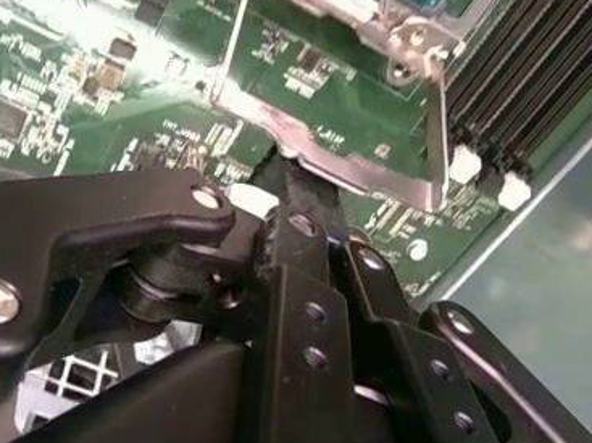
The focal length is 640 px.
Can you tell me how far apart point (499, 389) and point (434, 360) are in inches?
0.72

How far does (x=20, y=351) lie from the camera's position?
6.5cm

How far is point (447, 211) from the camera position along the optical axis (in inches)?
9.01

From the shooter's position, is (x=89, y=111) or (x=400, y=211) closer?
(x=89, y=111)

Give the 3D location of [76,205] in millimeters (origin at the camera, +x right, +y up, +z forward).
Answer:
(-32, 2, 91)

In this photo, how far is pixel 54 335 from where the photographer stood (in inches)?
3.58

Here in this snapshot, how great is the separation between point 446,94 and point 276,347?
5.53 inches

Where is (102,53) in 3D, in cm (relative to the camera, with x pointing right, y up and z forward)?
(-5.8, 5.0, 18.8)

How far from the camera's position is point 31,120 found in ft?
0.65

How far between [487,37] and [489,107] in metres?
0.02

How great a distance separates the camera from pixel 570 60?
0.20 m

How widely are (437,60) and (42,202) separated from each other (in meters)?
0.14

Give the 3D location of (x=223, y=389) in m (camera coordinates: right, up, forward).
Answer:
(-0.009, -0.021, 0.078)

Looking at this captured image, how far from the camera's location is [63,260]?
84mm

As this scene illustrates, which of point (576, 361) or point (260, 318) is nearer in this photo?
point (260, 318)

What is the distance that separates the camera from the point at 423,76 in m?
0.20

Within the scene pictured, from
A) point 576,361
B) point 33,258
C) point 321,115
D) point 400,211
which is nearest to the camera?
point 33,258

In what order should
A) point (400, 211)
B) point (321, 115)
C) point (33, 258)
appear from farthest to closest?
1. point (400, 211)
2. point (321, 115)
3. point (33, 258)

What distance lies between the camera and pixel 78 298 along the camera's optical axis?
9.4 centimetres

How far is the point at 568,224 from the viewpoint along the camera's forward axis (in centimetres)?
20.5

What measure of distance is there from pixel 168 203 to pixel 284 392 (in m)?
0.04

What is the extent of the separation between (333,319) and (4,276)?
46 mm
